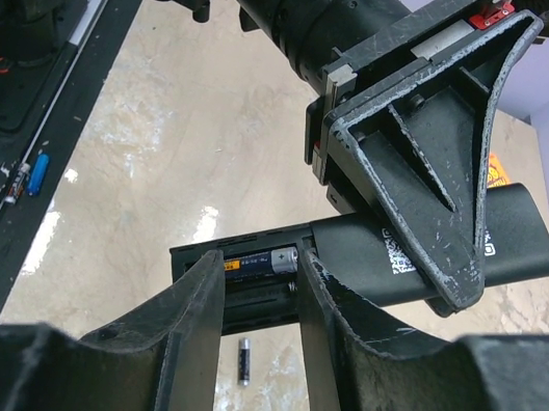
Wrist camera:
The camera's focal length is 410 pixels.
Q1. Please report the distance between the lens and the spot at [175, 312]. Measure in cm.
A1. I'd estimate 8.7 centimeters.

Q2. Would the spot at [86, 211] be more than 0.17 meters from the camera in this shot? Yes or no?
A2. yes

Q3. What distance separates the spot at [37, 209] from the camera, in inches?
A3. I'd estimate 14.9 inches.

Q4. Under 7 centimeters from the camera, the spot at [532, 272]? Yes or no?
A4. no

